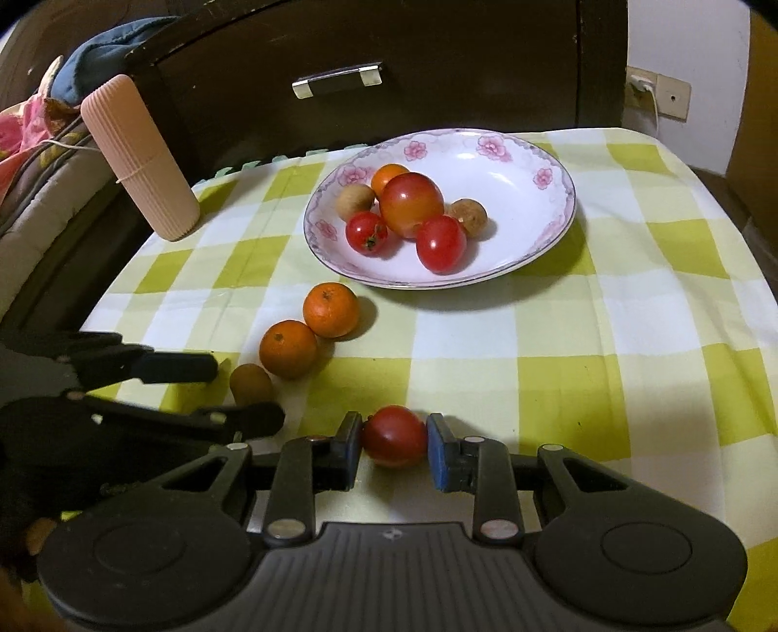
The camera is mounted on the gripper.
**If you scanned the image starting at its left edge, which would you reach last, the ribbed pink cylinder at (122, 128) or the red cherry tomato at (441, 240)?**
the red cherry tomato

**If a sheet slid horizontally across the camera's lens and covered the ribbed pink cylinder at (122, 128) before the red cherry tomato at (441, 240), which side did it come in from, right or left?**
left

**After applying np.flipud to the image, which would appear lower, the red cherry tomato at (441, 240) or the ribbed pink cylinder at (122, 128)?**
the ribbed pink cylinder

